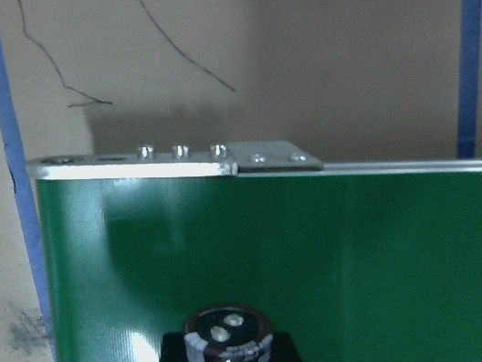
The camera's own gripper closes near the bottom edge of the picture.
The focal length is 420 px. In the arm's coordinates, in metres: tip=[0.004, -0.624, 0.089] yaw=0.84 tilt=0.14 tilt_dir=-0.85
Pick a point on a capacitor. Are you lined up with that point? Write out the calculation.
Capacitor: at (228, 361)
Where the gripper would land: (225, 358)
Error right in the picture ~ 0.000 m
Error up in the picture ~ 0.017 m
Picture right, in the arm's axes = (cos(yaw), sin(yaw)) = (cos(0.84), sin(0.84)) = (0.667, 0.745)
Picture up, in the arm's axes = (-sin(yaw), cos(yaw)) = (-0.745, 0.667)
Move = error right * picture right + error up * picture up = 0.000 * (0.667, 0.745) + 0.017 * (-0.745, 0.667) = (-0.013, 0.011) m
New position = tip + move = (0.004, -0.624) + (-0.013, 0.011) = (-0.009, -0.613) m
Length of the move = sqrt((-0.013)**2 + 0.011**2) = 0.017 m
Lined up (within 0.02 m)? 0.017 < 0.02, so yes
